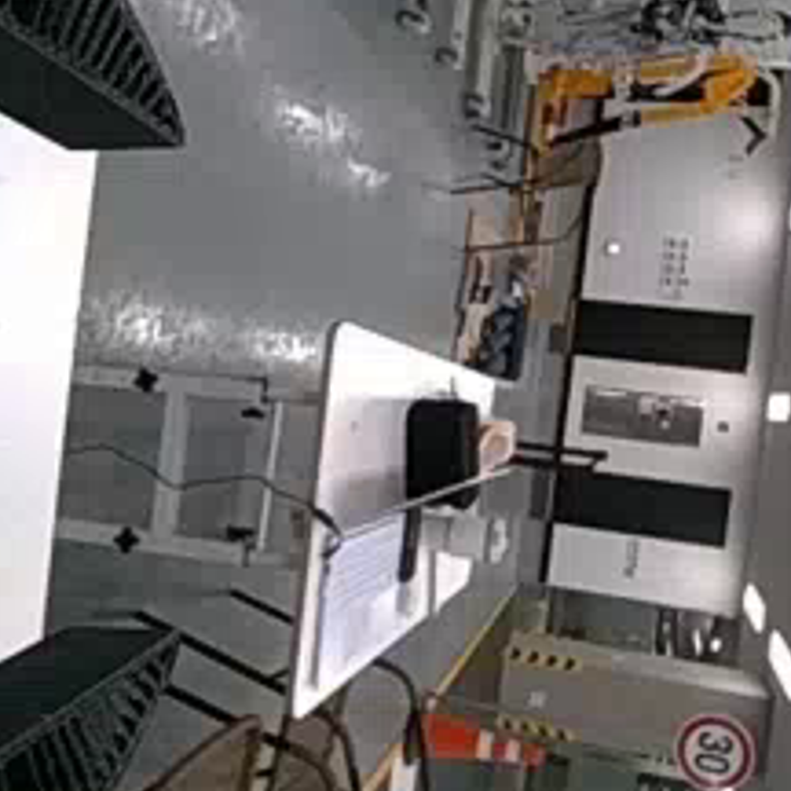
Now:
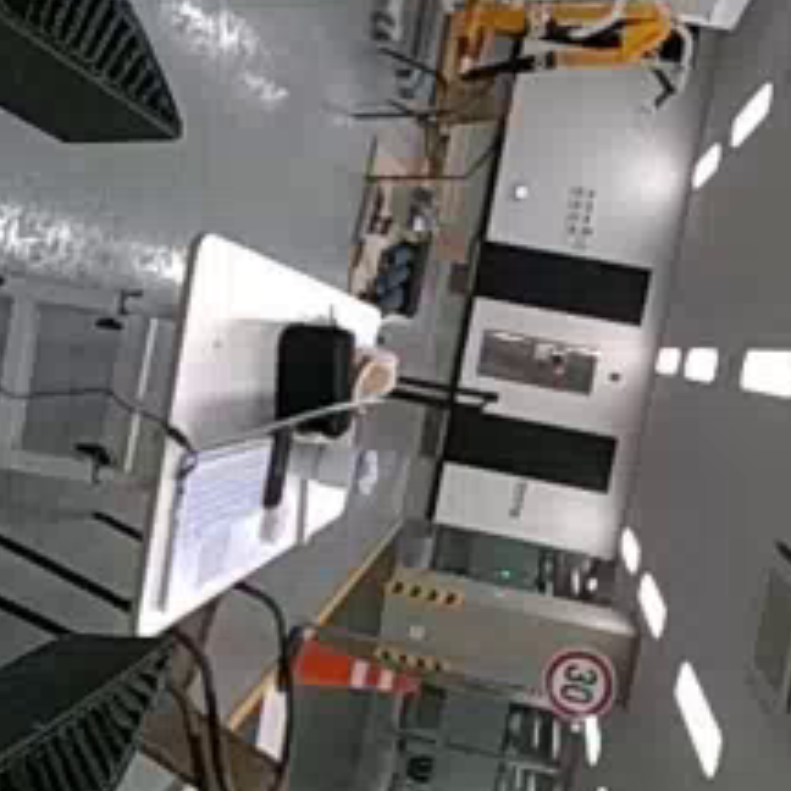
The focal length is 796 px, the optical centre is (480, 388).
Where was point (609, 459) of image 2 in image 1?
[724, 512]
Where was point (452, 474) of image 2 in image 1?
[562, 535]
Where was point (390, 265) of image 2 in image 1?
[491, 331]
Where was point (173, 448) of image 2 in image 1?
[319, 529]
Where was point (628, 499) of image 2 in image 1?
[747, 554]
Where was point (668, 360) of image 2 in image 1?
[779, 407]
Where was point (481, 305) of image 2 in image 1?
[581, 363]
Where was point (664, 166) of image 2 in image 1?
[758, 211]
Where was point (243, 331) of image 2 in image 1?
[375, 411]
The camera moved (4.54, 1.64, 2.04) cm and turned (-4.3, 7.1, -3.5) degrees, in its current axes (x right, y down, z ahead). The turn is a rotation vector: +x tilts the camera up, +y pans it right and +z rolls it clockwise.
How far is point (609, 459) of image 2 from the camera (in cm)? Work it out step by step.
Match in image 1: (724, 512)
Lens distortion: small
With the camera's turn undone = (724, 512) rotated by (4.3, -7.1, 3.5) degrees = (612, 460)
Parallax in x = 612 − 609 = 3 px, too small to triangulate
Estimated depth ≈ 947.7 cm
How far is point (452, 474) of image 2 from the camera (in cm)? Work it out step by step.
Match in image 1: (562, 535)
Lens distortion: small
With the camera's turn undone = (562, 535) rotated by (4.3, -7.1, 3.5) degrees = (456, 475)
Parallax in x = 456 − 452 = 4 px, too small to triangulate
Estimated depth ≈ 947.3 cm
